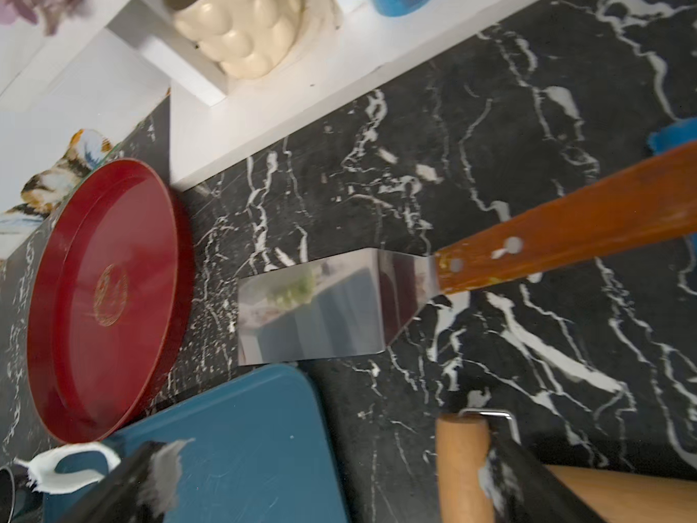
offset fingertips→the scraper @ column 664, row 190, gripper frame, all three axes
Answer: 10 cm right; 6 cm up; 4 cm forward.
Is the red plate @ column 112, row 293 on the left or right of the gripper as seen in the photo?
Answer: Left.
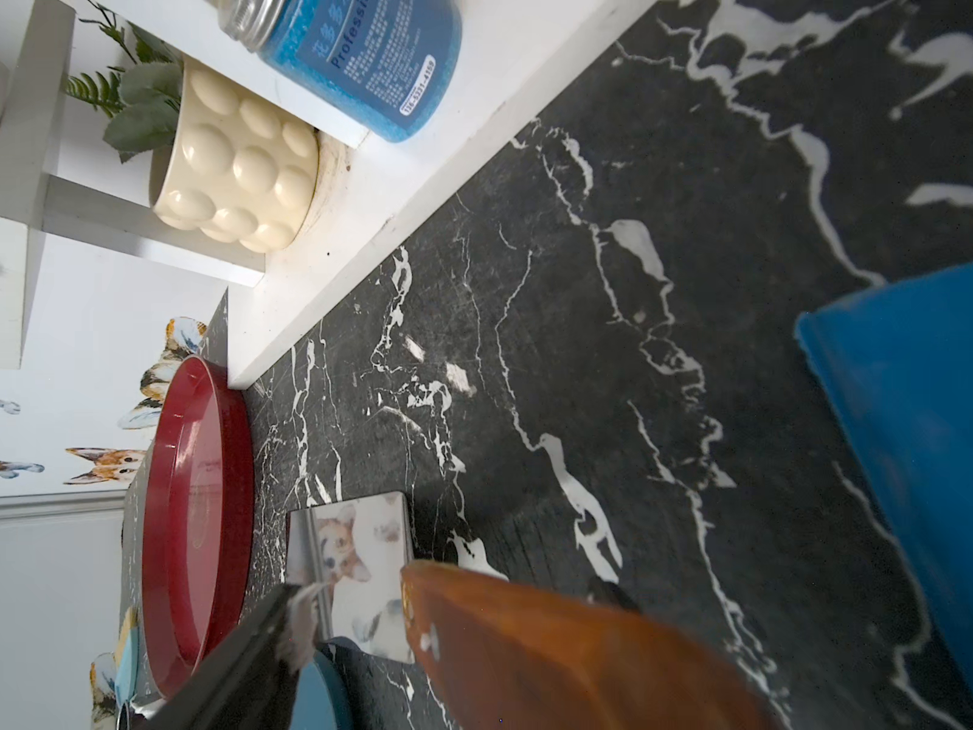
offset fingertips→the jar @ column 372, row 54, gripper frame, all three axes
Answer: 3 cm left; 12 cm up; 14 cm forward.
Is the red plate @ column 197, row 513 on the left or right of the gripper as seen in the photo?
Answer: Left.
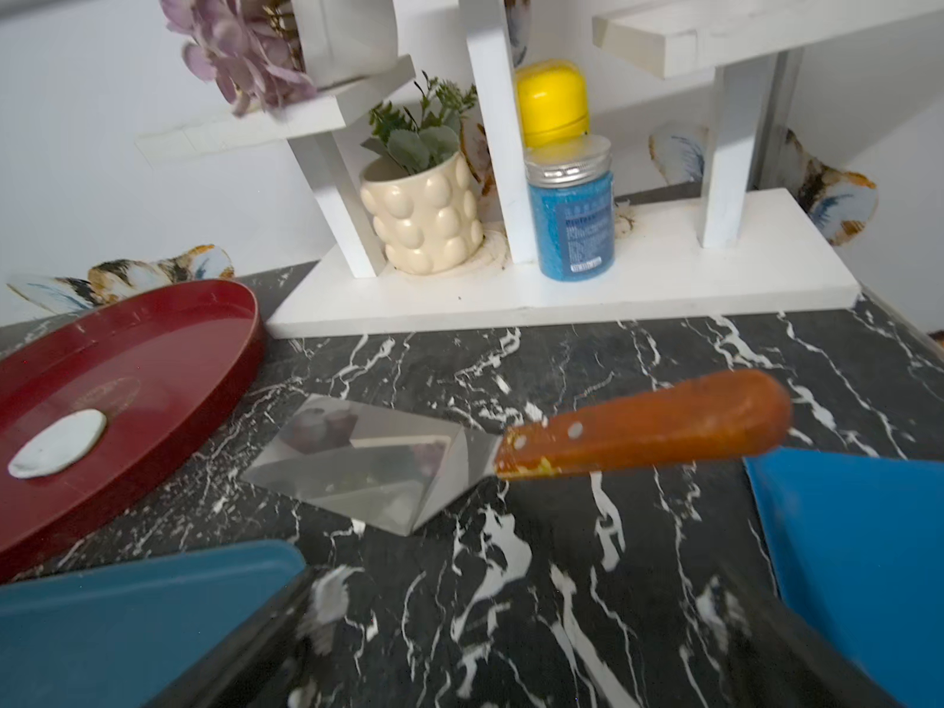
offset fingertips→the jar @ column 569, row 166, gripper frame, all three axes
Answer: 3 cm right; 8 cm up; 23 cm forward.
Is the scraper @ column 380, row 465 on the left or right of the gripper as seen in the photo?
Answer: Left.
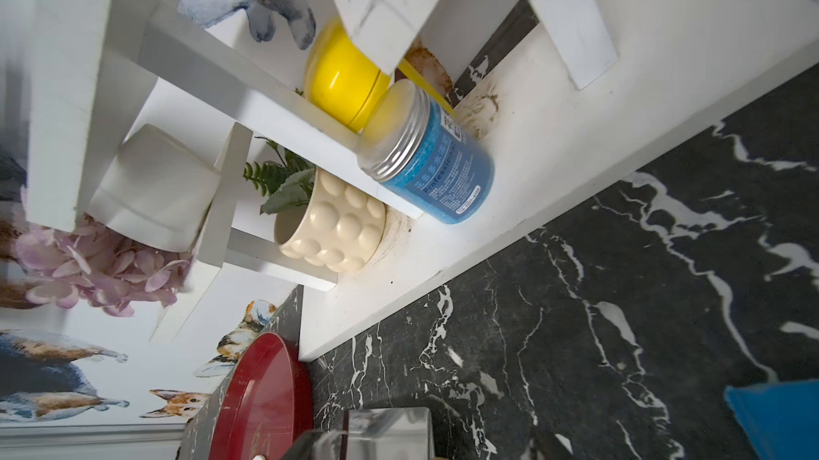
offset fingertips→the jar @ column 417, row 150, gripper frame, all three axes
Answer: 1 cm left; 6 cm up; 14 cm forward.
